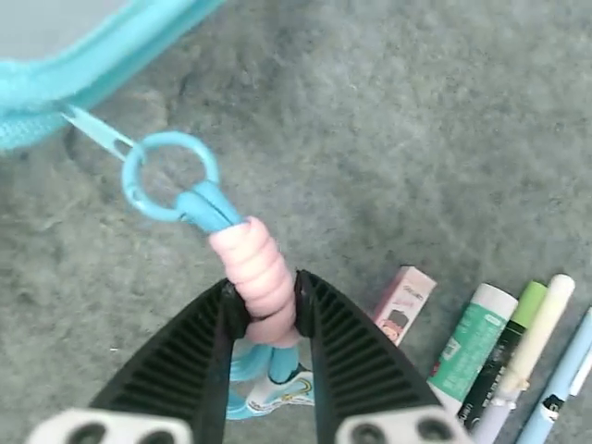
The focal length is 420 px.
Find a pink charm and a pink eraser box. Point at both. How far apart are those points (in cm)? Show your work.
Pink charm: pixel (254, 264), depth ≈ 11.9 cm
Pink eraser box: pixel (402, 301), depth ≈ 20.9 cm
Difference across the image ≈ 6.9 cm
Depth difference = 20.9 - 11.9 = 9.0 cm
Total distance = √(difference across the image² + depth difference²) = √(6.9² + 9.0²) = 11.3 cm
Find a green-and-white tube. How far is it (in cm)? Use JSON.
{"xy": [467, 347], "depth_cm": 21.3}
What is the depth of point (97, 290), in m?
0.198
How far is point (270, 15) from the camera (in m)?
0.210
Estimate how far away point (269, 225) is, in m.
0.212
